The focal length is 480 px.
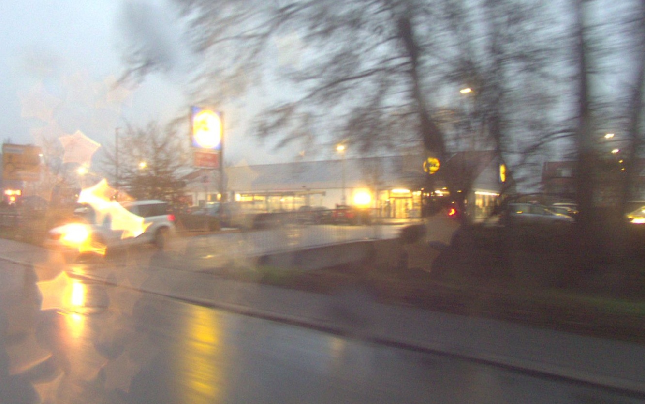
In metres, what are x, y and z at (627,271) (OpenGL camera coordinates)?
(4.62, -1.02, -7.93)

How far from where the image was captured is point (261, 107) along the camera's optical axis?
14.0 meters

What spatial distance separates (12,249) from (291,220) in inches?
461

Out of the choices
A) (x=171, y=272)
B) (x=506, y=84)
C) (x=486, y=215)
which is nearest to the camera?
(x=506, y=84)

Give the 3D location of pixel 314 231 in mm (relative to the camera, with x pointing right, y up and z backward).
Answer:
(-268, -800, -13527)

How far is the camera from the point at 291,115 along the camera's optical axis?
500 inches

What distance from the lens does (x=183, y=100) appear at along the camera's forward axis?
9330 mm

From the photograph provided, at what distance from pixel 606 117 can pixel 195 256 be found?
10646 millimetres

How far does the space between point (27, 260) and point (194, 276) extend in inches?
282

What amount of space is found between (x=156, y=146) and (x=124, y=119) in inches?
92.1

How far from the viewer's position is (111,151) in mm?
25491

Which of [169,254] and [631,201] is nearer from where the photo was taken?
[631,201]

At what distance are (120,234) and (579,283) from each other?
40.1ft

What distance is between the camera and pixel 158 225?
1585 centimetres

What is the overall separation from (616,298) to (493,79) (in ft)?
12.8

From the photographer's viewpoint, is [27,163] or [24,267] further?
[27,163]

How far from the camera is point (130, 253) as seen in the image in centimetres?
1522

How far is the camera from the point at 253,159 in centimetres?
1181

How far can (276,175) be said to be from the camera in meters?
12.3

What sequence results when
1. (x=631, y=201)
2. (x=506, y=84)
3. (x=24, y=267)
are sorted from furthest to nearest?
(x=24, y=267)
(x=506, y=84)
(x=631, y=201)

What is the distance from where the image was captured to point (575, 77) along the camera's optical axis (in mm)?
9383

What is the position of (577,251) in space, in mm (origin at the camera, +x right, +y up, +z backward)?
(4239, -802, -8629)

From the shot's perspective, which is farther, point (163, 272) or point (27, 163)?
point (27, 163)
